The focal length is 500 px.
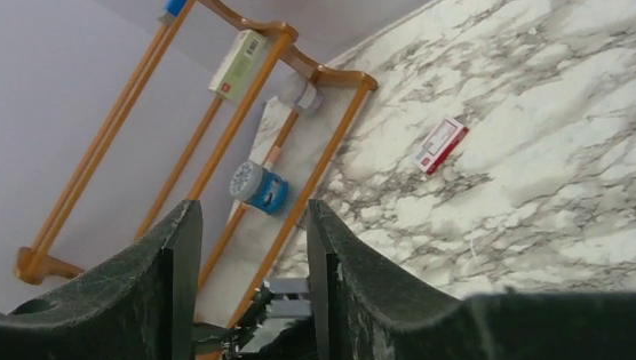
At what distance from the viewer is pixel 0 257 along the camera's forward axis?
0.715m

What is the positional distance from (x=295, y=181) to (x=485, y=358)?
30.32 inches

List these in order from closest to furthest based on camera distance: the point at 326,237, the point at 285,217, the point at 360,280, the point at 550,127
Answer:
the point at 360,280 → the point at 326,237 → the point at 550,127 → the point at 285,217

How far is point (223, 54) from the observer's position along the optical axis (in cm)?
97.3

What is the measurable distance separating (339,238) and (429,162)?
49.4cm

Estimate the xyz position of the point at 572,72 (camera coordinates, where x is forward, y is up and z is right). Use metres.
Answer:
(0.506, 0.107, 0.250)

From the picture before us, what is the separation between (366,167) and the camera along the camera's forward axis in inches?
27.13

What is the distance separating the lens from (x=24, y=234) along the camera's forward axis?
2.435 ft

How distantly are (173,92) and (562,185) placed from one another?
2.415ft

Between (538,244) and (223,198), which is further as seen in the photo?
(223,198)

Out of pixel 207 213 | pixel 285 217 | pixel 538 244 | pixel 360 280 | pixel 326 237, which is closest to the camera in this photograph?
pixel 360 280

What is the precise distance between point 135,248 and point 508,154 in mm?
479

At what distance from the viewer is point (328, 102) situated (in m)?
0.841

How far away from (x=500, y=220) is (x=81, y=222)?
0.647 meters

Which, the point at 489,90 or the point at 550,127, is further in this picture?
the point at 489,90

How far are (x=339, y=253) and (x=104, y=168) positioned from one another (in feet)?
2.738

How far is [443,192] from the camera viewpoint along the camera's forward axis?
0.561 m

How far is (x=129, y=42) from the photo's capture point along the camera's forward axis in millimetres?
923

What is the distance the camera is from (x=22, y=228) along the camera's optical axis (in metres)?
0.742

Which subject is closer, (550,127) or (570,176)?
(570,176)

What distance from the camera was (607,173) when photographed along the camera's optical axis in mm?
433

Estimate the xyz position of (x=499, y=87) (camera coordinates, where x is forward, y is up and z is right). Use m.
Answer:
(0.570, 0.105, 0.202)

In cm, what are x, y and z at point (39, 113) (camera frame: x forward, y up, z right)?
(79.0, 11.1, -46.9)
